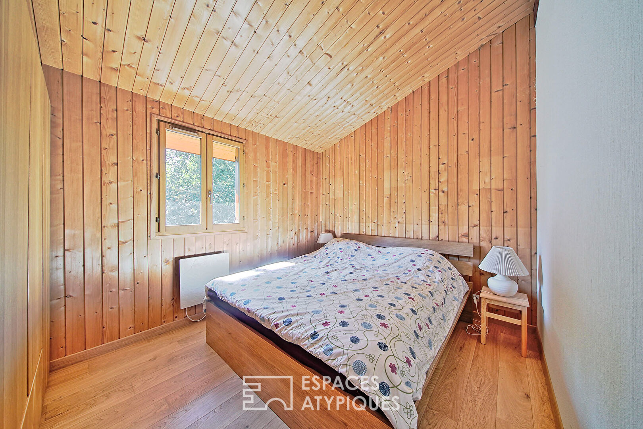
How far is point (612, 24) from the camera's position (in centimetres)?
64

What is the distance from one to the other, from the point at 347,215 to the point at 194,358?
268 centimetres

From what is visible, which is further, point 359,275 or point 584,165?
point 359,275

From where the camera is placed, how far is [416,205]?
291 cm

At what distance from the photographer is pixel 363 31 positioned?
1959 millimetres

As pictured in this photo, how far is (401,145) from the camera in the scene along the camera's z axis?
120 inches

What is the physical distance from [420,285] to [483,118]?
2066 millimetres

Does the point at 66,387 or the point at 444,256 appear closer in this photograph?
the point at 66,387

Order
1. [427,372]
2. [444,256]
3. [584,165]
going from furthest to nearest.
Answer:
[444,256], [427,372], [584,165]

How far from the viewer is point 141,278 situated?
216cm

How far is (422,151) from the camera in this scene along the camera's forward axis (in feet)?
9.37

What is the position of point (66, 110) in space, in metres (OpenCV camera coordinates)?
(-2.13, -0.87, 1.79)

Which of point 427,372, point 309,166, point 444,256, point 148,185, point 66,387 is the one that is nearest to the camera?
point 427,372

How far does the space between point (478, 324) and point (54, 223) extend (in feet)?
13.3

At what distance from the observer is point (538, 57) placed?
191 cm

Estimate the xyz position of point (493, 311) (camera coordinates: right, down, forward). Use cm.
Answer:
(192, 109, 240)

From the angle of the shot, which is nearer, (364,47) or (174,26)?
(174,26)

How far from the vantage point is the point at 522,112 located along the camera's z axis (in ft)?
7.35

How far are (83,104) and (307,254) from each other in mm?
2781

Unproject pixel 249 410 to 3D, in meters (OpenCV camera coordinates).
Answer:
(-0.46, 1.25, 1.38)

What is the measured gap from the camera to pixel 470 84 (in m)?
2.55

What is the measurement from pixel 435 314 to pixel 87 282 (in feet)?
9.52

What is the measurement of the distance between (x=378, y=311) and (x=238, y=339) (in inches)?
42.9
